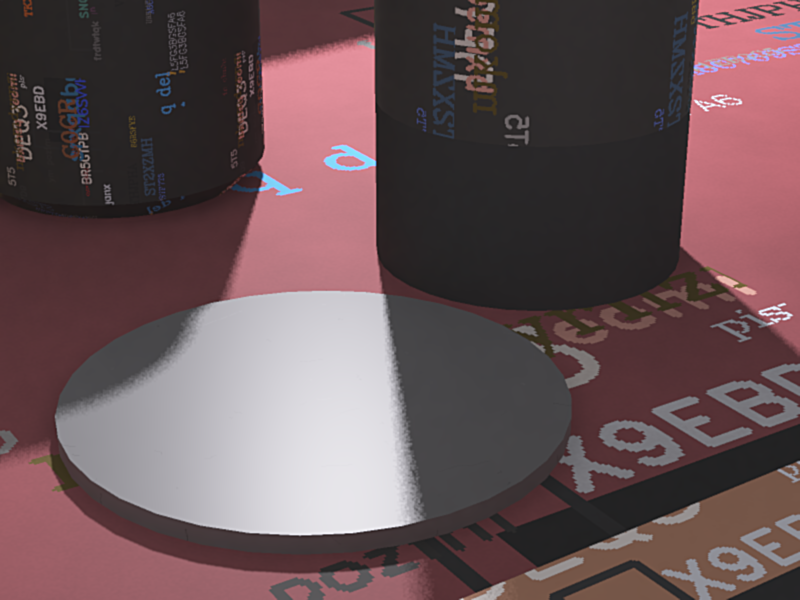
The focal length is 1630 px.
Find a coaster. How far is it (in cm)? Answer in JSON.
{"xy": [313, 422], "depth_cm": 32.0}
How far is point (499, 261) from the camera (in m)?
0.373
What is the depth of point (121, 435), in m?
0.316
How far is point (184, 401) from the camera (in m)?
0.328
